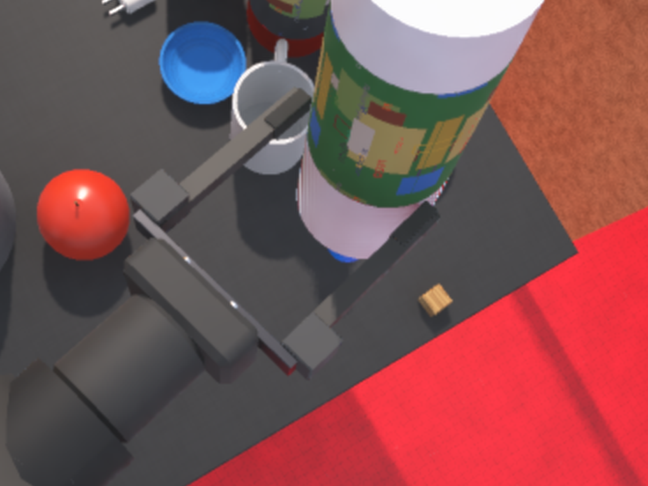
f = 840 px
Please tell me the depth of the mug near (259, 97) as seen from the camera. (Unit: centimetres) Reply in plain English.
The mug near (259, 97) sits 82.0 centimeters from the camera.
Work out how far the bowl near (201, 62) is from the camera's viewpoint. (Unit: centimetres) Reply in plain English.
Relative to the camera, the bowl near (201, 62) sits at a depth of 83.5 centimeters.
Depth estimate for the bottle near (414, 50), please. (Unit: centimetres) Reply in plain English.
From the lens, the bottle near (414, 50) is about 34.8 centimeters away.
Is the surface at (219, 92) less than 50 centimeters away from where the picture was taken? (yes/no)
no
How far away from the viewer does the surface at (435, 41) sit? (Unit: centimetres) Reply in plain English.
From the lens, the surface at (435, 41) is about 34.0 centimeters away.
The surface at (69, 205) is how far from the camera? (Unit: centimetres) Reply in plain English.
The surface at (69, 205) sits 72.0 centimeters from the camera.
